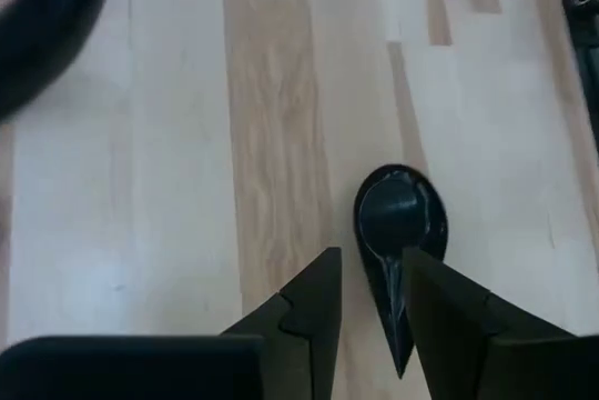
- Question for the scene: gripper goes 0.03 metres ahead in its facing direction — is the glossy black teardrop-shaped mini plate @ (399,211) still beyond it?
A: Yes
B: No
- A
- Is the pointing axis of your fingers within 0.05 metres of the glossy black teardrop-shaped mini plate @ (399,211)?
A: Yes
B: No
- A
